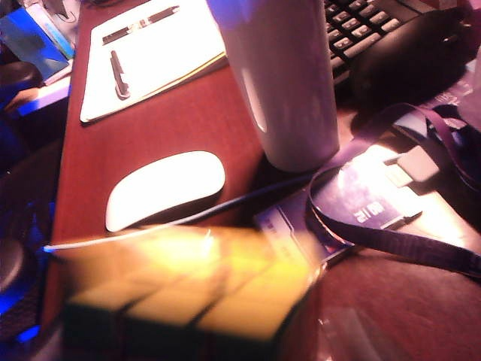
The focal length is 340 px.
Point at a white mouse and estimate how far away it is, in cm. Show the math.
Pixel: (166, 188)
Edges: (106, 207), (224, 172)
Apparent size = √((224 − 106)² + (207 − 172)²) = 123 px
Actual size ≈ 11.4 cm
Distance = focal length × actual size ÷ apparent size = 340 × 11.4 ÷ 123 = 31.5 cm
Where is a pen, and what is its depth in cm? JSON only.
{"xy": [159, 15], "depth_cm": 57.6}
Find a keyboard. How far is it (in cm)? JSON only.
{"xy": [367, 30], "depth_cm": 31.5}
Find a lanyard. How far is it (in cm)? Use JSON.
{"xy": [360, 199], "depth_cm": 24.3}
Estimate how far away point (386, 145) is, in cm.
26.8
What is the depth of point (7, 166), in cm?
91.4
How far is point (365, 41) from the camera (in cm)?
30.7
